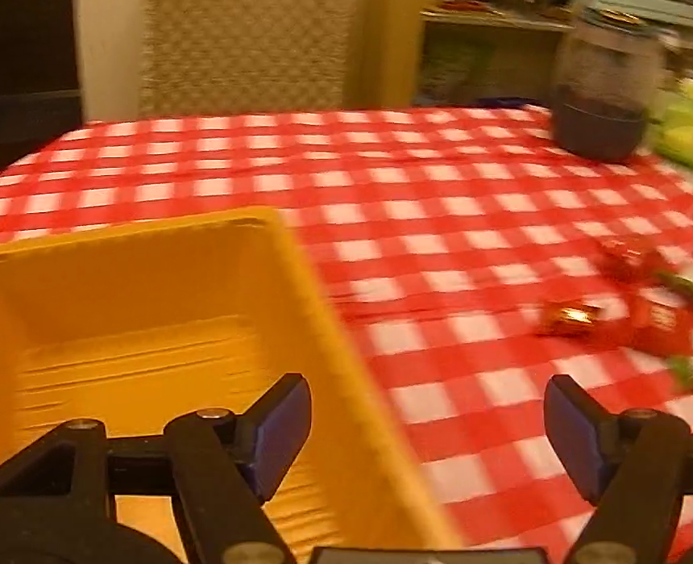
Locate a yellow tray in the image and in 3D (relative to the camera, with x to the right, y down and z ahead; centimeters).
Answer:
(42,294), at (-19.2, 1.0, 34.3)

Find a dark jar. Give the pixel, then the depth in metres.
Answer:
(607, 92), 0.585 metres

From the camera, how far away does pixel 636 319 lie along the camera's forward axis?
0.372 meters

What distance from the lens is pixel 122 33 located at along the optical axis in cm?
130.3

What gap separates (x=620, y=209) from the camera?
0.543 meters

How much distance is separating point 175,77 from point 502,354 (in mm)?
1017

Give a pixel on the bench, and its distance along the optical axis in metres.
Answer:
(446, 180), 0.568 metres

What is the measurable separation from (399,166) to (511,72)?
3.499 ft

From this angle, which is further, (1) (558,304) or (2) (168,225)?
(1) (558,304)

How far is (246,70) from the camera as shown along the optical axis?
118.5 centimetres

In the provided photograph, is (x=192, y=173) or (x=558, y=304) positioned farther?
(x=192, y=173)

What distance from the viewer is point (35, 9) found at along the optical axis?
2538 mm

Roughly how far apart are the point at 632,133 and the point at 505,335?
1.196 feet

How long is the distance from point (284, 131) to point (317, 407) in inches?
16.82

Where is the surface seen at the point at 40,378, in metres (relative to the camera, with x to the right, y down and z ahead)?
(-0.191, 0.062, 0.335)

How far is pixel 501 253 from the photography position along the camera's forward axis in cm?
46.9

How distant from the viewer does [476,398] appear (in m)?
0.345

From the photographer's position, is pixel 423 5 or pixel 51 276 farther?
pixel 423 5

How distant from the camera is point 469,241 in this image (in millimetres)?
484

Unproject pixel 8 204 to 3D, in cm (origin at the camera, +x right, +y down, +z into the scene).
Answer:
(-32.0, -6.5, 49.7)
